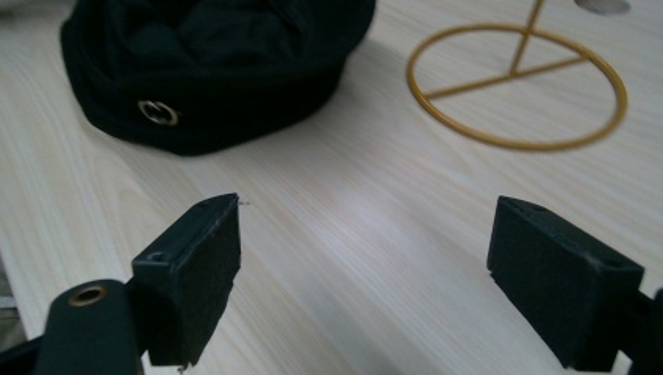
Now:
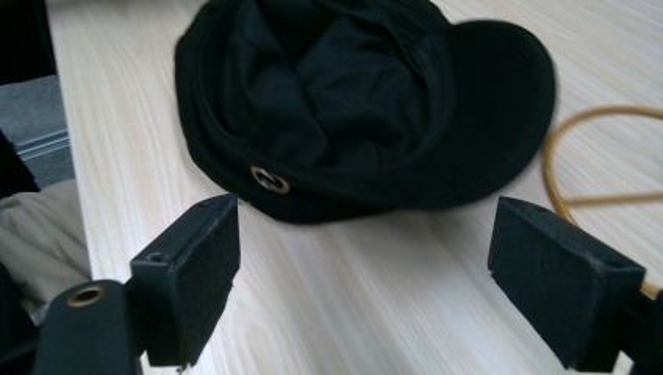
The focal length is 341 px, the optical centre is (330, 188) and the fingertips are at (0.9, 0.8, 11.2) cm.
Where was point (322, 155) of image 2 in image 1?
[205, 78]
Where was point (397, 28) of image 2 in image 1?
out of view
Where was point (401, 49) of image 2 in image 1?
[273, 7]
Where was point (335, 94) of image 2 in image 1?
[215, 45]
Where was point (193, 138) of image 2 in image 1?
[86, 100]
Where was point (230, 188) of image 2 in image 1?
[128, 135]
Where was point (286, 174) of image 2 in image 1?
[170, 97]
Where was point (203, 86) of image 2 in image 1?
[87, 52]
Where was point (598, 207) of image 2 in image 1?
[453, 95]
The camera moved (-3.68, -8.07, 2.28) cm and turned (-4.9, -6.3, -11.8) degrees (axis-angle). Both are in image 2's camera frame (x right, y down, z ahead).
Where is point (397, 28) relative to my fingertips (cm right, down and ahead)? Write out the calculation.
Same point in image 1: out of view, so can't triangulate
Depth by eye ≈ 25.8 cm
Right of the camera ≈ 5.2 cm
Down from the camera ≈ -12.2 cm
Offset = (right, down, depth) - fingertips = (5.2, -12.2, 25.8) - (0.9, 0.8, 11.2) = (4.3, -13.0, 14.6) cm
Would the fingertips close on that exact spot? no
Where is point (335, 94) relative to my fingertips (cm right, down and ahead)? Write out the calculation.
Same point in image 1: (215, 45)
Lens distortion: small
Without the rotation = (215, 45) rotated by (4.9, 6.3, 11.8) degrees = (286, -4)
Shift in y = -4 - 94 = -98 px
Pixels from centre = -4 - 188 = -192 px
Depth = (focal length * move down - pixels from centre * move ahead) / shift = (341 * (-8.07) - (-192) * 2.28) / (-98) = (-2751.87 - (-437.76)) / (-98) = -2314.11 / (-98) = 23.6 cm
Right of the camera = (x - centre x) * depth / focal length = (335 - 330) * 23.6 / 341 = 0.3 cm
Down from the camera = (y - centre y) * depth / focal length = (94 - 188) * 23.6 / 341 = -6.5 cm
Offset = (right, down, depth) - fingertips = (0.3, -6.5, 23.6) - (0.9, 0.8, 11.2) = (-0.6, -7.3, 12.4) cm
Would the fingertips close on that exact spot? no
